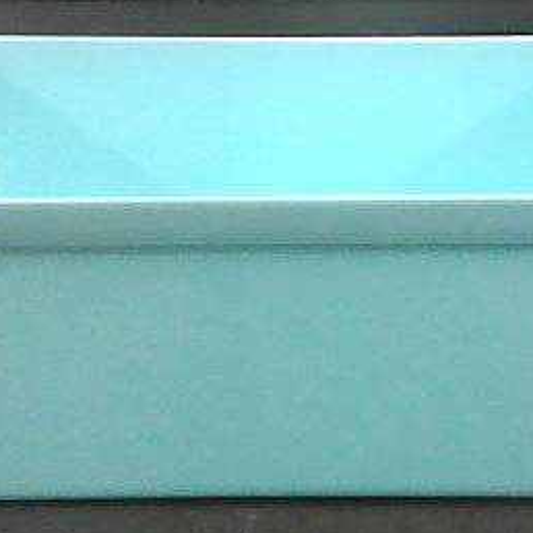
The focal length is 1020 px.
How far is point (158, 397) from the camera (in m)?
0.294
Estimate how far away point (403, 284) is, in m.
0.278
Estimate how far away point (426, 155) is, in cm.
49.7
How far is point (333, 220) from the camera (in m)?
0.267
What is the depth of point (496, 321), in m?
0.281
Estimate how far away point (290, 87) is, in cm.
48.7
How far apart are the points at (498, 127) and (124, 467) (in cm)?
27.2
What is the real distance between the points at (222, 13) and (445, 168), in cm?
60.7
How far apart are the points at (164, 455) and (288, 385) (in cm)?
4.4
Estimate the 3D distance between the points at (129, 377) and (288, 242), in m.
0.063
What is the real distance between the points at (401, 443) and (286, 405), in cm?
3.6
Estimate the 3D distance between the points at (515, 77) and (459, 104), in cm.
2.9
